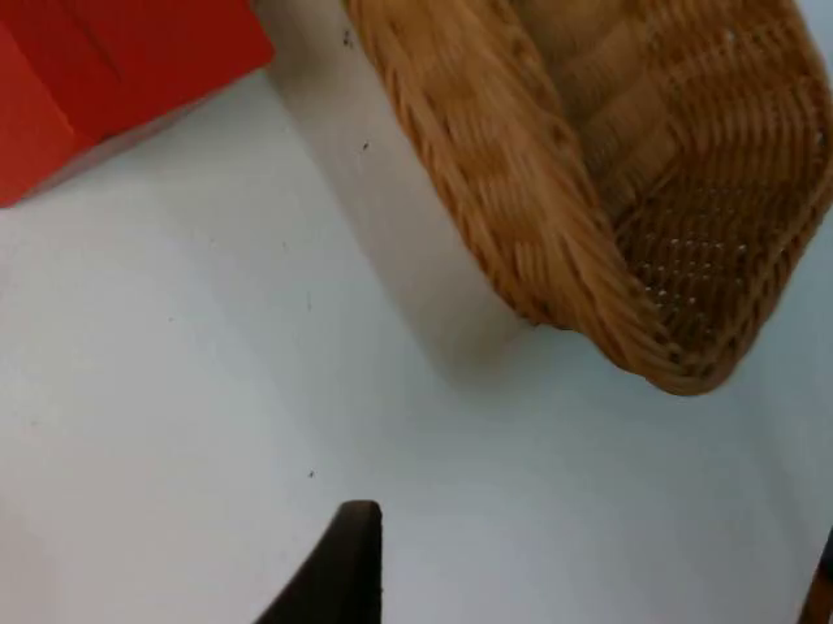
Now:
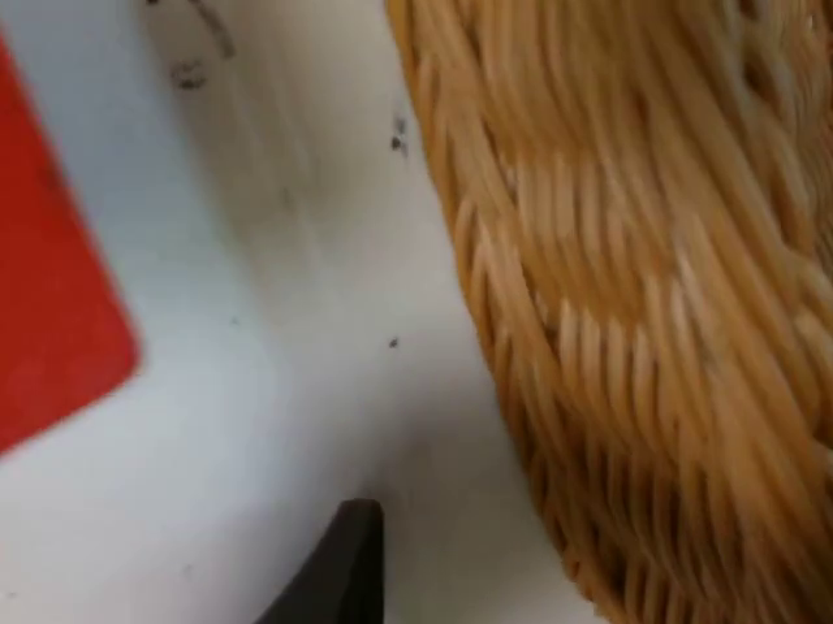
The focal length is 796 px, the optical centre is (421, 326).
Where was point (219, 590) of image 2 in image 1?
[297, 274]
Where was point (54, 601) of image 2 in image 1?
[220, 264]
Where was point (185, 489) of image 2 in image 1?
[272, 219]
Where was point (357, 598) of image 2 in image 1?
on the gripper
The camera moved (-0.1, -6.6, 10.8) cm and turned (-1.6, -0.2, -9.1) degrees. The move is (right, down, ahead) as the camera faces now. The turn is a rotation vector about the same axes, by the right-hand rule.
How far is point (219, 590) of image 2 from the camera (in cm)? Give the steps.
Same point in image 1: (297, 274)
Lens distortion: small
Corrected for the turn = (297, 274) rotated by (1.6, 0.2, 9.1) degrees = (311, 233)
Shift in y = 233 − 590 = -357 px
Pixels from centre = 233 − 326 = -93 px
Depth = (focal length × move down − pixels from centre × move ahead) / shift = (796 × (-6.6) − (-93) × 10.8) / (-357) = (-5253.6 − (-1004.4)) / (-357) = -4249.2 / (-357) = 11.9 cm
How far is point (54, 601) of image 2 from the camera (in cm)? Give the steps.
Same point in image 1: (220, 264)
Lens distortion: small
Corrected for the turn = (220, 264) rotated by (1.6, 0.2, 9.1) degrees = (236, 211)
Shift in y = 211 − 601 = -390 px
Pixels from centre = 211 − 326 = -115 px
Depth = (focal length × move down − pixels from centre × move ahead) / shift = (796 × (-6.6) − (-115) × 10.8) / (-390) = (-5253.6 − (-1242)) / (-390) = -4011.6 / (-390) = 10.3 cm
